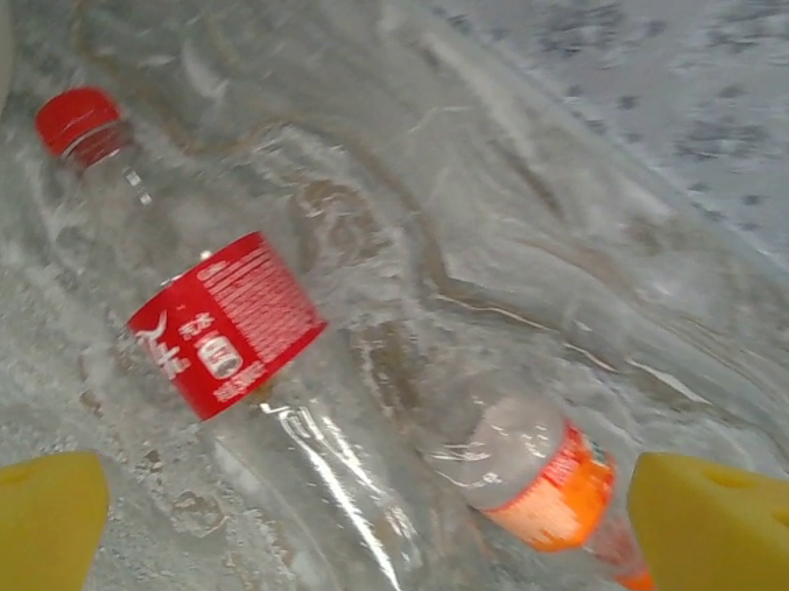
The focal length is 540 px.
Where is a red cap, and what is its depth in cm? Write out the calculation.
Pixel: (83, 109)
Edges: (41, 136), (107, 96)
Size in pixels = √((107 − 41)² + (136 − 96)²) = 77 px
Actual size ≈ 2.8 cm
Depth = focal length × actual size ÷ size in pixels = 540 × 2.8 ÷ 77 = 19.6 cm
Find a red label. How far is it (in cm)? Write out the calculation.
Pixel: (235, 318)
Edges: (166, 372), (292, 275)
Size in pixels = √((292 − 166)² + (372 − 275)²) = 159 px
Actual size ≈ 5.7 cm
Depth = focal length × actual size ÷ size in pixels = 540 × 5.7 ÷ 159 = 19.4 cm
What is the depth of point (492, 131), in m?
0.311
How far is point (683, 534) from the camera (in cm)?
7.8
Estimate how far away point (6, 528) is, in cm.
6.9
